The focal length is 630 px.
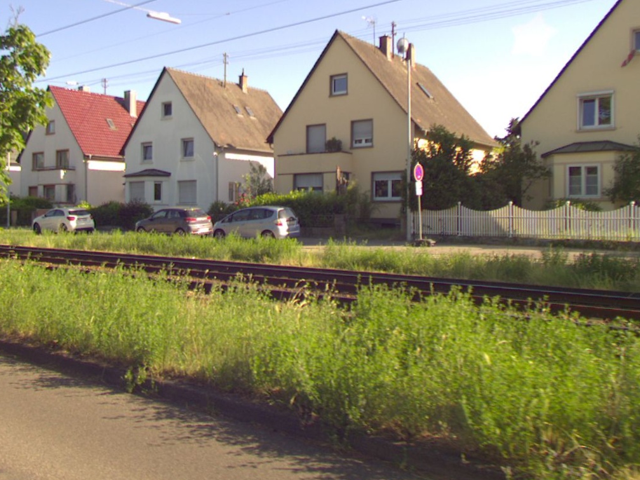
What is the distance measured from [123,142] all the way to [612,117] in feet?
119

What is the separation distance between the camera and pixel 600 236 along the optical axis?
22.7 m

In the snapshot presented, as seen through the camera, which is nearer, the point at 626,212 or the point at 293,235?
the point at 293,235

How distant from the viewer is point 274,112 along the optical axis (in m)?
50.6

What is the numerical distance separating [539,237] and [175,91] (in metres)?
26.1

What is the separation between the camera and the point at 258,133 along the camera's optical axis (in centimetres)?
4569

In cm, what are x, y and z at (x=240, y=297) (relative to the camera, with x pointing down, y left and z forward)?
(97, 138, 1092)

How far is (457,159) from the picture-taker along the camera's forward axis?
89.6 feet

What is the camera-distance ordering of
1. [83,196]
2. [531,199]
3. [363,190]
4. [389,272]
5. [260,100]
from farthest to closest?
[260,100]
[83,196]
[363,190]
[531,199]
[389,272]

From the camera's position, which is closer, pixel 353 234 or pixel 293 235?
pixel 293 235

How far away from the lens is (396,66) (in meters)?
39.7

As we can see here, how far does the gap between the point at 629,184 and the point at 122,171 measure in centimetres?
3696

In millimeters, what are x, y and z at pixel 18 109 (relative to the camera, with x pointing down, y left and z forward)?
(-1884, 4473, 8793)

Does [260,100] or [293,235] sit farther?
[260,100]

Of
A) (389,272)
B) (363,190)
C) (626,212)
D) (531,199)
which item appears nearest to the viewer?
(389,272)

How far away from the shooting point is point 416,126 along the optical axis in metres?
32.6

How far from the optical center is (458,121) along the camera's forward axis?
40627 mm

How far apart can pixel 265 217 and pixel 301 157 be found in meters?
11.6

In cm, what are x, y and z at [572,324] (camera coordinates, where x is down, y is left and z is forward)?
(107, -329, 920)

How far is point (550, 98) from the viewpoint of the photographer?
29.1 metres

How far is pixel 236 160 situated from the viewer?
136 feet

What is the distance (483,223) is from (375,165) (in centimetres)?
992

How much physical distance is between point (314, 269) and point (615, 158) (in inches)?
650
